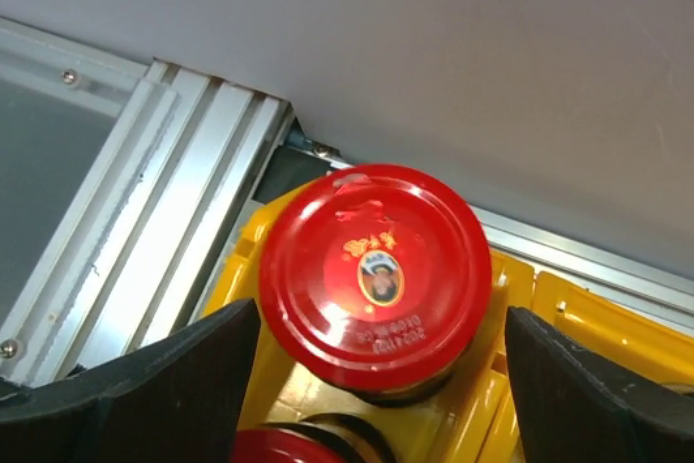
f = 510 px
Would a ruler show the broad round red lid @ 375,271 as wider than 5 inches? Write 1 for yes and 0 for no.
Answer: 0
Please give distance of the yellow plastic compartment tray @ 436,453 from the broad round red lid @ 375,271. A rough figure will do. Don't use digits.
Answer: Four inches.
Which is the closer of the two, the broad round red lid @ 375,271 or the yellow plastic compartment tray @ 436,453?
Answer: The broad round red lid.
